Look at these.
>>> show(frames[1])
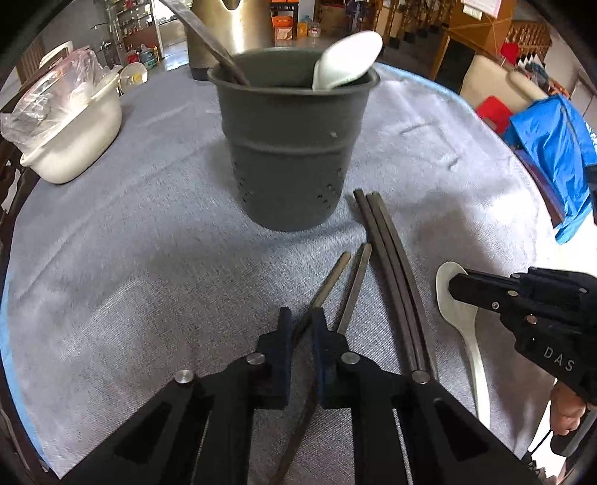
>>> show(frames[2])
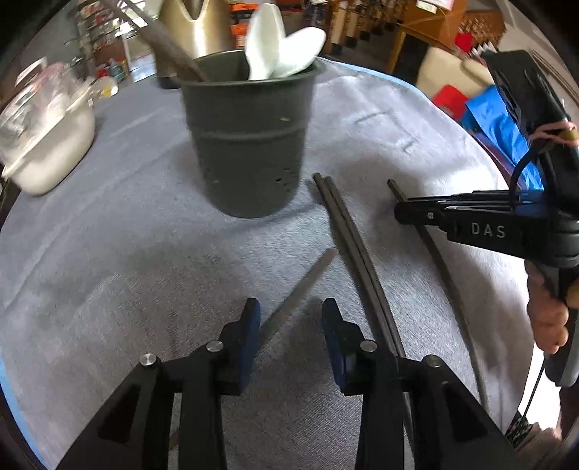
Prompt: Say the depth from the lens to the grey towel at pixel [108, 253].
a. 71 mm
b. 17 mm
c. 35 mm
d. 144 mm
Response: d. 144 mm

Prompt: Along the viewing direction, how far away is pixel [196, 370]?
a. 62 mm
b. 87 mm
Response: a. 62 mm

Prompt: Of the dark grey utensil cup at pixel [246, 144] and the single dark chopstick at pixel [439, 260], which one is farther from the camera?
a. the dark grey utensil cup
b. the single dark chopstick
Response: b. the single dark chopstick

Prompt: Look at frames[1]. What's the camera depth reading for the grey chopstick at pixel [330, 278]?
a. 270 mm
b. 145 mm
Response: b. 145 mm

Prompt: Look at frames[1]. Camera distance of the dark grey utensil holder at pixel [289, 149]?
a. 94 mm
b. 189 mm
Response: a. 94 mm

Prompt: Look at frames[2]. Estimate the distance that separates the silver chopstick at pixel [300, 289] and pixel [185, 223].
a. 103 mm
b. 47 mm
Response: a. 103 mm

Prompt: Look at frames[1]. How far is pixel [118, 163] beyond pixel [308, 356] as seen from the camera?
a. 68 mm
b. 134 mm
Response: a. 68 mm

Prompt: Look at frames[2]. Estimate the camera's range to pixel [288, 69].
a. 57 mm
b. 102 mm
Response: b. 102 mm

